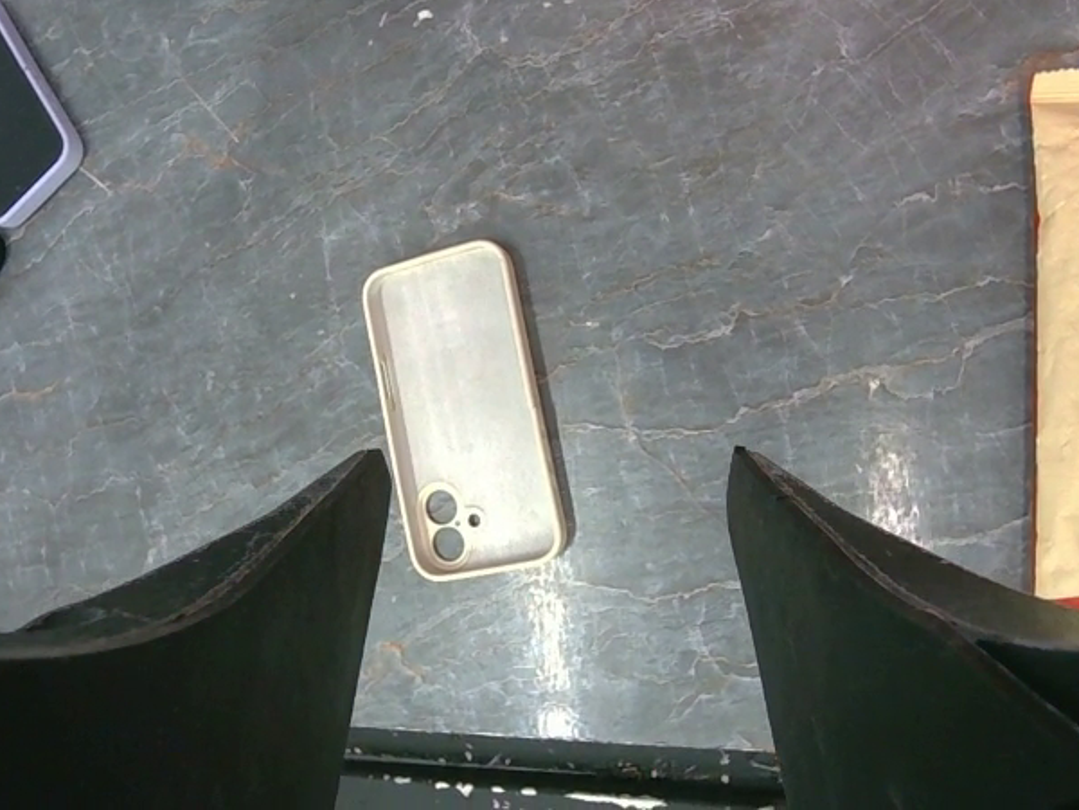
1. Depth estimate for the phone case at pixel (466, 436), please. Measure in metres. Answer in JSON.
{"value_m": 0.37}
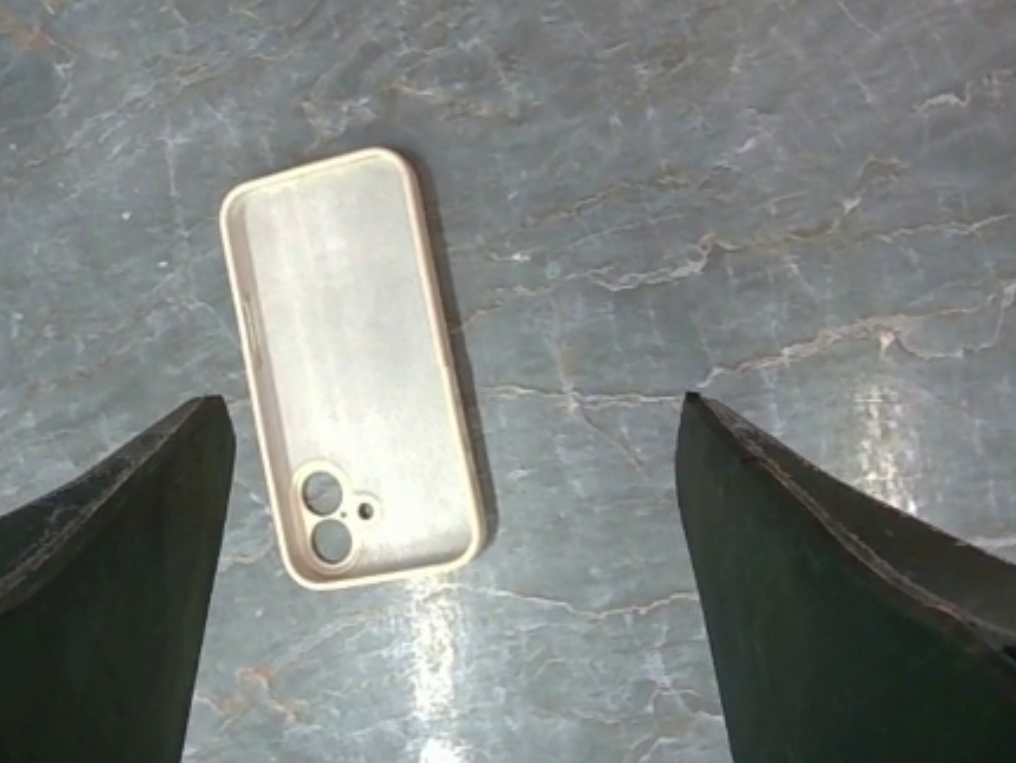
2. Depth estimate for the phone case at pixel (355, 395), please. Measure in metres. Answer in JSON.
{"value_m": 0.37}
